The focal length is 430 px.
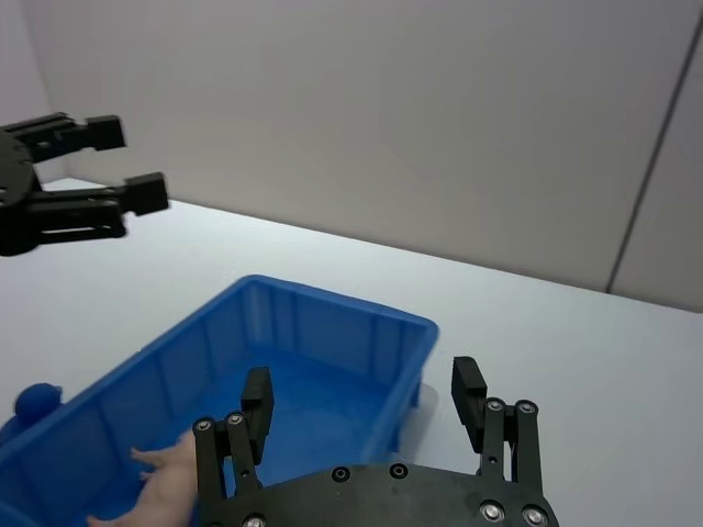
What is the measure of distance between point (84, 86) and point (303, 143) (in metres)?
0.439

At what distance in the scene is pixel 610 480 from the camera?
0.291m

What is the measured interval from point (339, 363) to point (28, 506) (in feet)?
0.737

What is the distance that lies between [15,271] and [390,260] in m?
0.464

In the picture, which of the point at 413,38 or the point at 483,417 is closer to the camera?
the point at 483,417

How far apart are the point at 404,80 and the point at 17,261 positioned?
535 millimetres

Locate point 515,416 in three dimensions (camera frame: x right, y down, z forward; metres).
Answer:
(0.054, 0.050, 0.140)

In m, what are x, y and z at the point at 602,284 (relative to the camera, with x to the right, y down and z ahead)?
(0.300, 0.025, 0.510)

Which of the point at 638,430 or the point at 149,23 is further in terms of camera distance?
the point at 149,23

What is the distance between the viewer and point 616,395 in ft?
1.181

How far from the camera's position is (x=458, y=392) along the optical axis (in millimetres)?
159

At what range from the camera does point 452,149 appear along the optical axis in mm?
521

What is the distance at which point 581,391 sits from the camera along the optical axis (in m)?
0.365

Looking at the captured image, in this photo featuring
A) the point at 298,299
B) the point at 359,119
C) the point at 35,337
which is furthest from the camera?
the point at 359,119

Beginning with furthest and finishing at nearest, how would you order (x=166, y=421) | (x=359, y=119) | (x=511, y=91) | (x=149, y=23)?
(x=149, y=23) > (x=359, y=119) > (x=511, y=91) > (x=166, y=421)

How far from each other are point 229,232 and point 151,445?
382 millimetres

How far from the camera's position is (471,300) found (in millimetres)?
488

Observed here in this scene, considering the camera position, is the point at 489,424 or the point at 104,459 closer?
the point at 489,424

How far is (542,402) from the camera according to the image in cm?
35.3

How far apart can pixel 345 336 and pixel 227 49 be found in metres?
0.453

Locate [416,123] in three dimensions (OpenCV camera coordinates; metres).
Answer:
(0.082, -0.171, 0.526)

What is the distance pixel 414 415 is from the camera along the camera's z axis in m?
0.339

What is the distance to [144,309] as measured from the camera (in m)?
0.463
